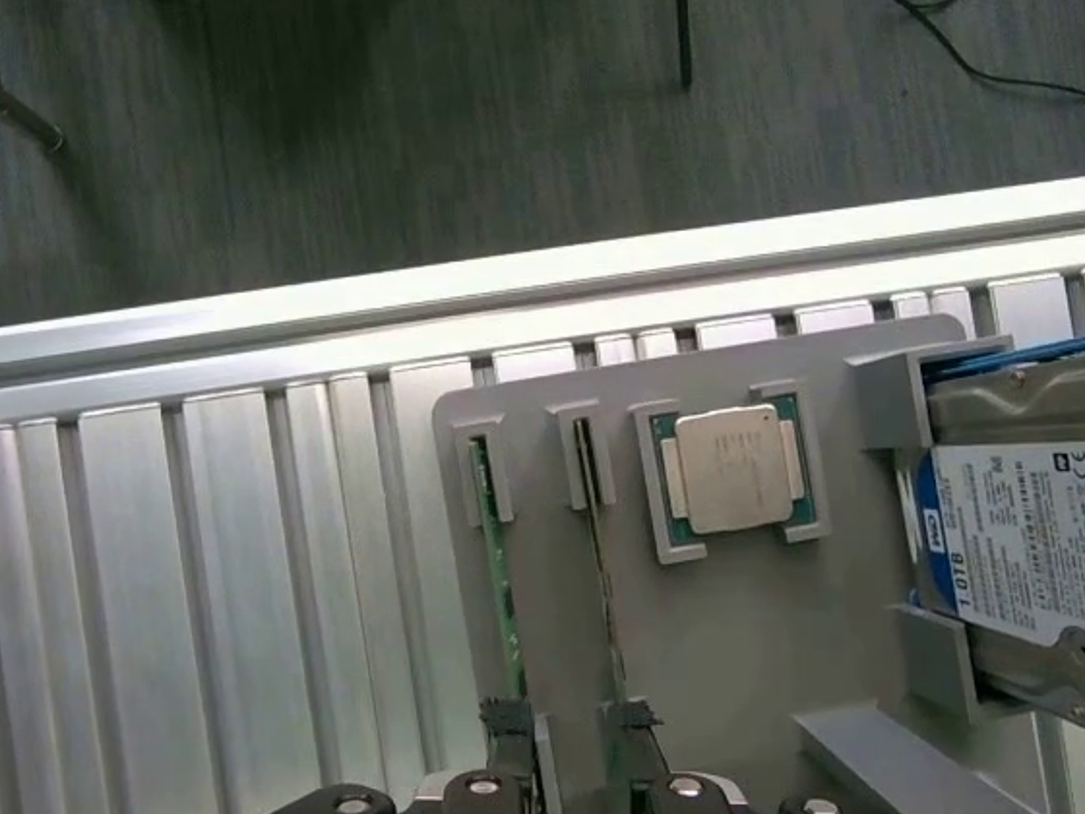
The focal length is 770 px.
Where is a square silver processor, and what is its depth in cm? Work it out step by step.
Pixel: (733, 460)
Endpoints: (724, 409), (744, 527)
Size in pixels = sqrt((744 - 724)**2 + (527 - 409)**2) = 120 px
Real size ~ 4.3 cm
Depth = focal length * real size / size in pixels = 770 * 4.3 / 120 = 27.6 cm
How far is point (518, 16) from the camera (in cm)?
116.1
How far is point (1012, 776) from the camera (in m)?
0.290
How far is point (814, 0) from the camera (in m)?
1.192
